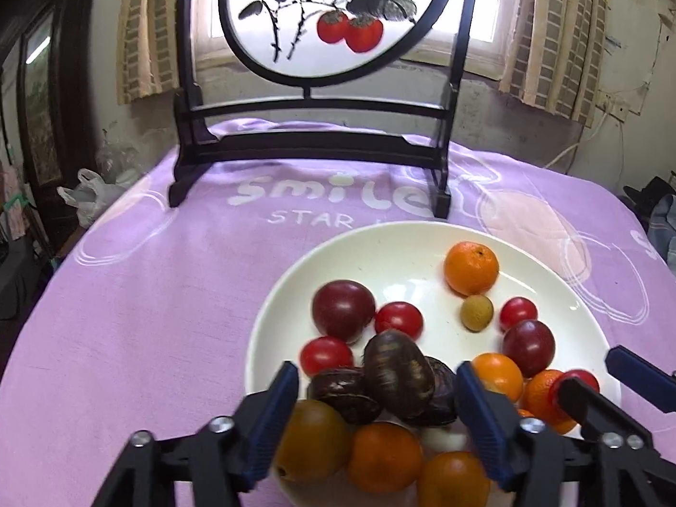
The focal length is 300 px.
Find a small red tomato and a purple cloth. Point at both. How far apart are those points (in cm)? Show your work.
Small red tomato: at (403, 316), depth ~ 18.1 cm
Purple cloth: at (136, 336), depth ~ 17.5 cm
Difference in the image plane ~ 20.8 cm
Depth difference = 18.1 - 17.5 = 0.6 cm
Distance = sqrt(difference in the image plane**2 + depth difference**2) = sqrt(20.8**2 + 0.6**2) = 20.8 cm
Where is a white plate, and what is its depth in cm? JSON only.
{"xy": [397, 260], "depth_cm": 24.2}
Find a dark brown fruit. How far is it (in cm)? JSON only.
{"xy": [338, 387], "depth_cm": 13.3}
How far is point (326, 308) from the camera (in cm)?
17.4
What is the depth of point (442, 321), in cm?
21.5
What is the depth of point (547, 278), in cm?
22.5
